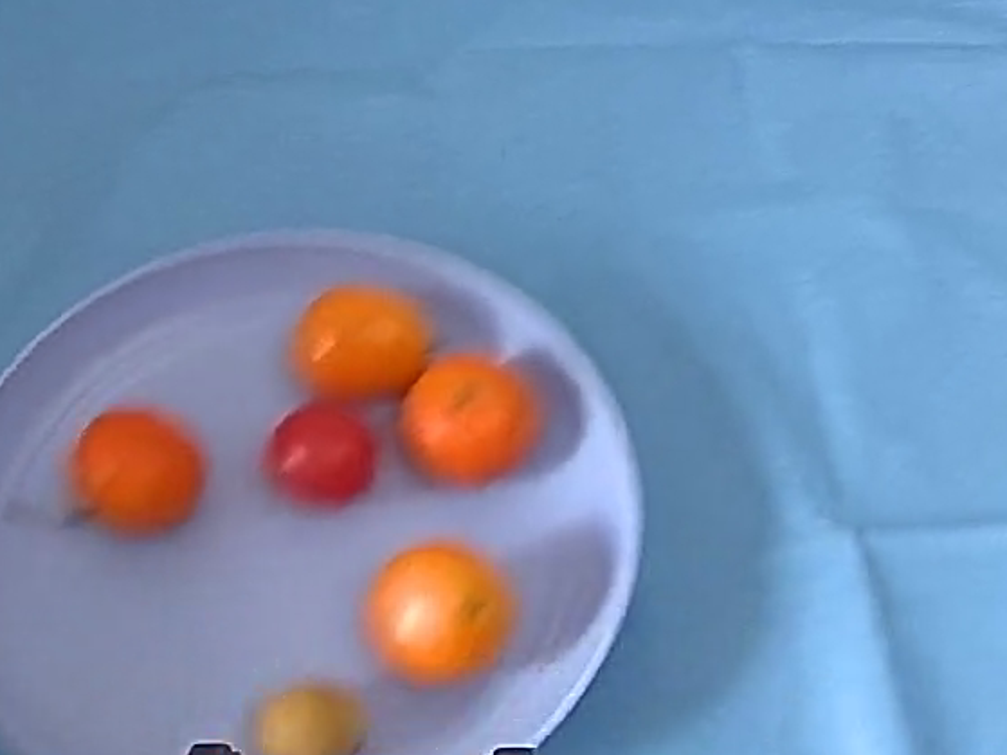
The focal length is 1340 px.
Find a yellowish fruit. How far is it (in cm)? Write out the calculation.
Pixel: (308, 727)
Edge pixels: (254, 729), (366, 729)
Size in the image = 366 − 254 = 112 px
Actual size ≈ 2.8 cm
Depth = focal length × actual size ÷ size in the image = 1340 × 2.8 ÷ 112 = 33.5 cm
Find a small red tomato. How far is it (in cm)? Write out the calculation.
Pixel: (319, 453)
Edge pixels: (263, 454), (379, 454)
Size in the image = 379 − 263 = 116 px
Actual size ≈ 3.2 cm
Depth = focal length × actual size ÷ size in the image = 1340 × 3.2 ÷ 116 = 37.0 cm
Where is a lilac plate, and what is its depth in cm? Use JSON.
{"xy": [45, 404], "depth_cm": 39.2}
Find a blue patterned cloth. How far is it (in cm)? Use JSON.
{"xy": [860, 258], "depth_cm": 42.2}
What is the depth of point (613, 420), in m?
0.368
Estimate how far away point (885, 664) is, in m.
0.344
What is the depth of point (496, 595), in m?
0.336
